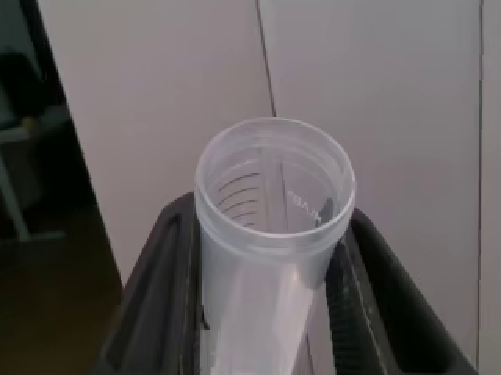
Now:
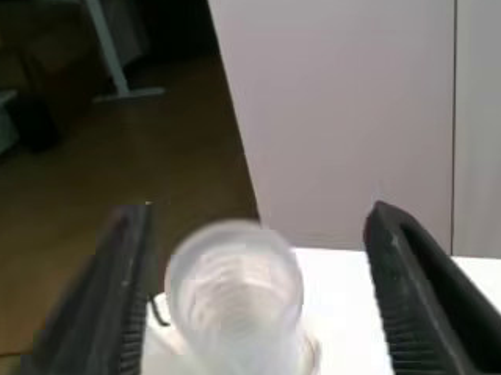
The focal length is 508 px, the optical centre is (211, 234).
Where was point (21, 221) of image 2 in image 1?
out of view
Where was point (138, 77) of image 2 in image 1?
[37, 222]
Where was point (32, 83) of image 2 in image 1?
out of view
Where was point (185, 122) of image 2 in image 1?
[85, 266]
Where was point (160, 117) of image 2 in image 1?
[60, 262]
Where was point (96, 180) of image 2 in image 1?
out of view
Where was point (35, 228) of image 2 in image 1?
out of view
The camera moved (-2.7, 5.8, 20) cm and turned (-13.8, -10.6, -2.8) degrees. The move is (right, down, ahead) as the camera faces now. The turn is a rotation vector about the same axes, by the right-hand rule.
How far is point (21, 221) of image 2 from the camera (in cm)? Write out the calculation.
In image 1: out of view, so can't triangulate
Estimated depth ~ 225.0 cm
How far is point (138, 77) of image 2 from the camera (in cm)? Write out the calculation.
In image 1: (37, 222)
Lens distortion: small
With the camera's turn undone = (37, 222) rotated by (13.8, 10.6, 2.8) degrees = (137, 93)
Disparity in y = 93 - 77 = 16 px
Pixels from centre = 93 - 234 = -141 px
Depth = (focal length * move down - pixels from centre * move ahead) / disparity = (508 * 5.8 - (-141) * 20) / 16 = (2946.4 - (-2820)) / 16 = 5766.4 / 16 = 360.4 cm
